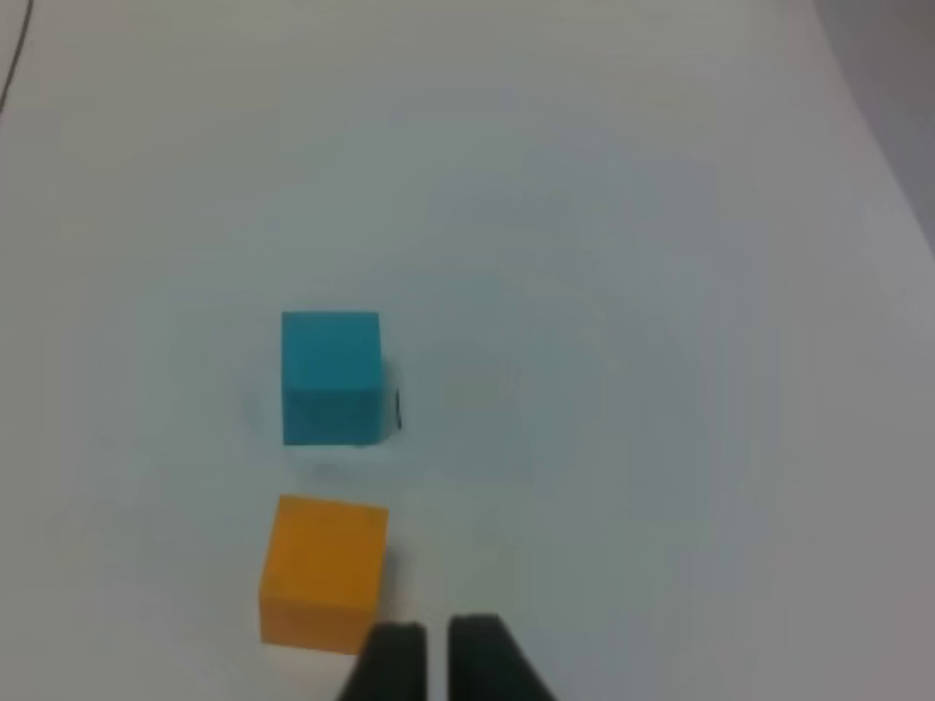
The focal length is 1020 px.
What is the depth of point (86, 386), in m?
0.445
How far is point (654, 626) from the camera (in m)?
0.393
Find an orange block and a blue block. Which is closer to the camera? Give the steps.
Orange block: at (323, 572), depth ≈ 35.5 cm
Blue block: at (333, 377), depth ≈ 40.7 cm
Depths: 35.5 < 40.7
Closer: orange block
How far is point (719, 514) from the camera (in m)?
0.425
